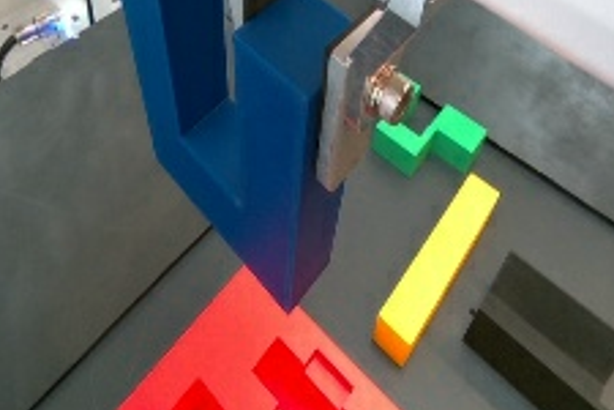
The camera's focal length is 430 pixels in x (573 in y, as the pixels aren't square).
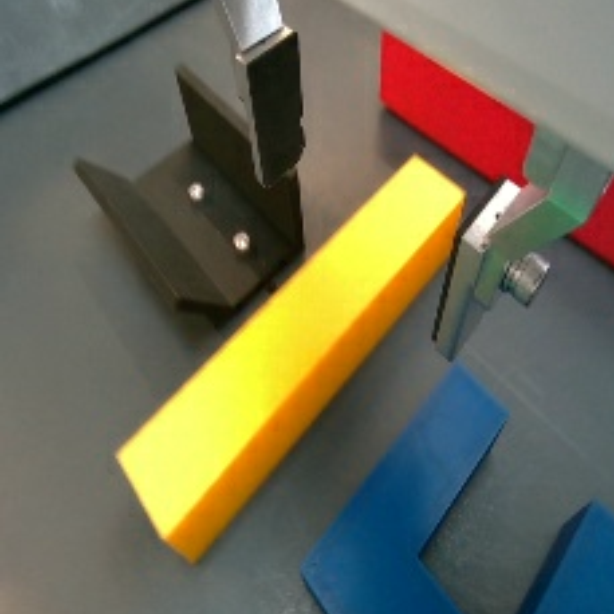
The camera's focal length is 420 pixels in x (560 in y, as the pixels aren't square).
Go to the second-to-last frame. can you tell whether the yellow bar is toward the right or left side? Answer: right
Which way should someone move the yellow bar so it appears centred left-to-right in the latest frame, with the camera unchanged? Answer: right
